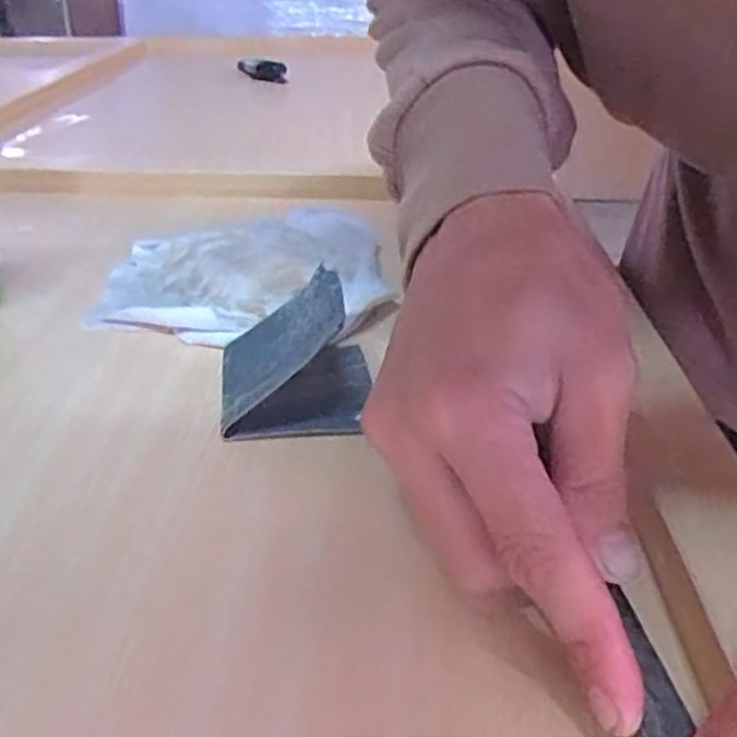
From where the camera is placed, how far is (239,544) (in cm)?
27.2

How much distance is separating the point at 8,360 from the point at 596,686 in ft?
1.030

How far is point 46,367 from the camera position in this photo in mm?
374

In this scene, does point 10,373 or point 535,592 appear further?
point 10,373

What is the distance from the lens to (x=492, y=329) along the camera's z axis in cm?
22.5

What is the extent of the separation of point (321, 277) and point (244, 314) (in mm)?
71

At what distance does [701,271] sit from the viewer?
0.404m

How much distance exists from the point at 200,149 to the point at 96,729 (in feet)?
4.566

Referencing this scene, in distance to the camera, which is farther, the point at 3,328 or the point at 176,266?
the point at 176,266

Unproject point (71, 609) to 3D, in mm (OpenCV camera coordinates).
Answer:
(-96, 78, 240)

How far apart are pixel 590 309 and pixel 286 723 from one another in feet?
0.487

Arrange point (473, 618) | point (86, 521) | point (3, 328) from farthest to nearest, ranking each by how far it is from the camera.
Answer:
point (3, 328)
point (86, 521)
point (473, 618)

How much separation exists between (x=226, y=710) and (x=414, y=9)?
0.280 m

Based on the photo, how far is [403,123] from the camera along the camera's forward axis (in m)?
0.312

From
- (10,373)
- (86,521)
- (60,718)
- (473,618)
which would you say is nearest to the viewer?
(60,718)

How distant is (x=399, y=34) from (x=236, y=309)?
0.161 meters

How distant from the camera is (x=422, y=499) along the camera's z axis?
0.791 feet

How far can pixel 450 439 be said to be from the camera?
21.7cm

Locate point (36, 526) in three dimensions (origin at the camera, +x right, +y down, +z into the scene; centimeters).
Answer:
(-12.1, 5.8, 27.1)

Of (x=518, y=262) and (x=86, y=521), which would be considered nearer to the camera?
(x=518, y=262)

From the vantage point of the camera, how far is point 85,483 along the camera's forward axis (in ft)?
0.966

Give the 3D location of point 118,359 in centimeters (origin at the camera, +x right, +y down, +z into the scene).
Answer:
(-12.7, -0.4, 38.1)

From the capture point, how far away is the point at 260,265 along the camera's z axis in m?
0.445
